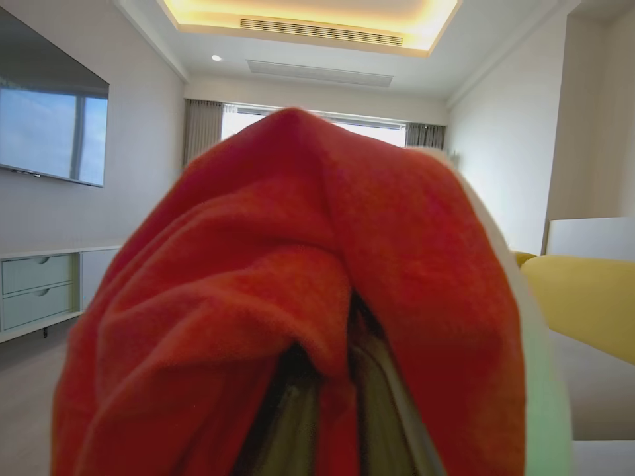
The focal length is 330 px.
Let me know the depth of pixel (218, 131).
Approx. 3488 millimeters

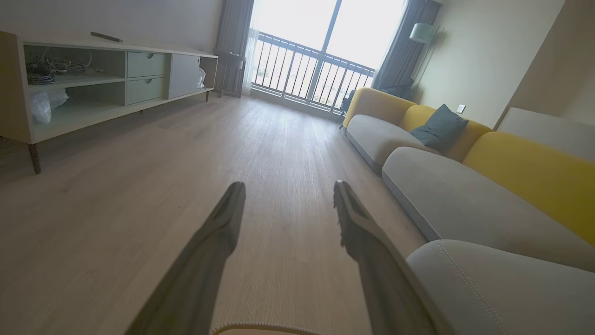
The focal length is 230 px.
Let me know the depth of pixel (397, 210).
Approx. 1399 millimeters

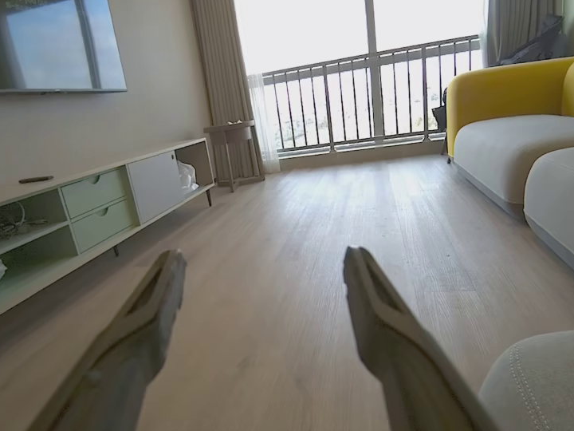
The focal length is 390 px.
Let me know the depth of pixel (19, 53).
Approx. 1570 millimeters

